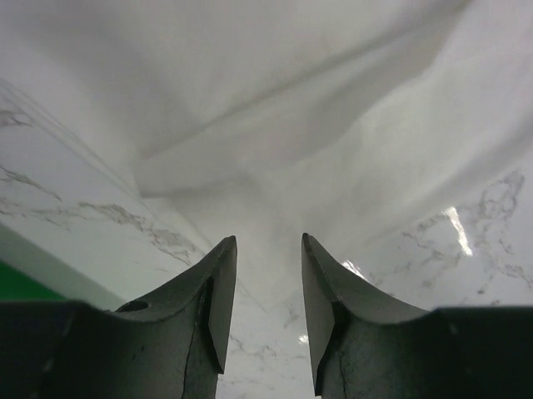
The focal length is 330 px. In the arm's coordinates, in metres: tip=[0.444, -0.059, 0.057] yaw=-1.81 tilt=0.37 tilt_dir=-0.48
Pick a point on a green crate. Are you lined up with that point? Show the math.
Green crate: at (21, 287)
Where the gripper would land: (261, 195)
Offset right in the image ≈ -0.141 m
Offset up in the image ≈ -0.046 m
Image right, in the arm's axes = (cos(yaw), sin(yaw)) = (cos(-1.81), sin(-1.81)) = (-0.237, -0.972)
Image up, in the arm's axes = (-sin(yaw), cos(yaw)) = (0.972, -0.237)
Move = offset right * image right + offset up * image up = -0.141 * (-0.237, -0.972) + (-0.046) * (0.972, -0.237) = (-0.011, 0.148) m
Goal = tip + move = (0.444, -0.059) + (-0.011, 0.148) = (0.433, 0.089) m
Length of the move = sqrt((-0.011)^2 + 0.148^2) = 0.148 m
Lined up (within 0.02 m)? 0.148 >= 0.02, so no
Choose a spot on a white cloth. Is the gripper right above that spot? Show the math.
White cloth: at (333, 125)
Where the gripper would land: (261, 195)
Offset right in the image ≈ 0.038 m
Offset up in the image ≈ 0.039 m
Image right, in the arm's axes = (cos(yaw), sin(yaw)) = (cos(-1.81), sin(-1.81)) = (-0.237, -0.972)
Image up, in the arm's axes = (-sin(yaw), cos(yaw)) = (0.972, -0.237)
Move = offset right * image right + offset up * image up = 0.038 * (-0.237, -0.972) + 0.039 * (0.972, -0.237) = (0.029, -0.046) m
Goal = tip + move = (0.444, -0.059) + (0.029, -0.046) = (0.473, -0.105) m
Length of the move = sqrt(0.029^2 + (-0.046)^2) = 0.054 m
Lined up (within 0.02 m)? 0.054 >= 0.02, so no
